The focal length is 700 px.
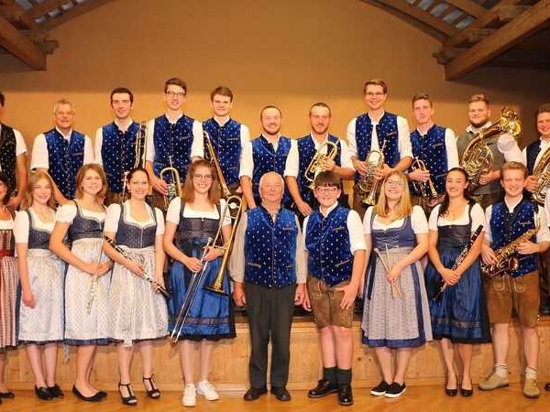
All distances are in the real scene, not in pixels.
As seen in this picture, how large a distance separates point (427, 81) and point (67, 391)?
6.86m

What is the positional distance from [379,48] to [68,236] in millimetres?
6130

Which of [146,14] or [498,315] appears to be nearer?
[498,315]

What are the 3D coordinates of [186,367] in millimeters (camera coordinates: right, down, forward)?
(-572, 1046, 4531)

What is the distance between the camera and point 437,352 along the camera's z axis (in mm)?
5039

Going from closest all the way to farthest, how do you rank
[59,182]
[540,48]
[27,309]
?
[27,309], [59,182], [540,48]

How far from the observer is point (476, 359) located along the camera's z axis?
5.05m

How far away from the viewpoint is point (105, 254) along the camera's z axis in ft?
14.8

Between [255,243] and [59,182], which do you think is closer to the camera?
[255,243]

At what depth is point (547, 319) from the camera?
5.18m

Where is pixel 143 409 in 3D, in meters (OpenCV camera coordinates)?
(-0.81, 1.26, 4.32)

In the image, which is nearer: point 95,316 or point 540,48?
point 95,316

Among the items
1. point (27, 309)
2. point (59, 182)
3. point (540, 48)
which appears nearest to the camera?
point (27, 309)

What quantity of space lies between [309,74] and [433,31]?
1866mm

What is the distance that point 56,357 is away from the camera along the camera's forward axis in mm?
4602

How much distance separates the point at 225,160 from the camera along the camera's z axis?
18.3 feet

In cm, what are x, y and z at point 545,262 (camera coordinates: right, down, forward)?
(213, 44, 558)

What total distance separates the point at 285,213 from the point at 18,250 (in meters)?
1.69

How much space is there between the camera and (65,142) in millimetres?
5543

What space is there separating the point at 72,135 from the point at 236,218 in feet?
5.91

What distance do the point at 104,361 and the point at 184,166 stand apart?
158 cm

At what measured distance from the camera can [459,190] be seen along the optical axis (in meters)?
4.75

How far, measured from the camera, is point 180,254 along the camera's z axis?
446cm
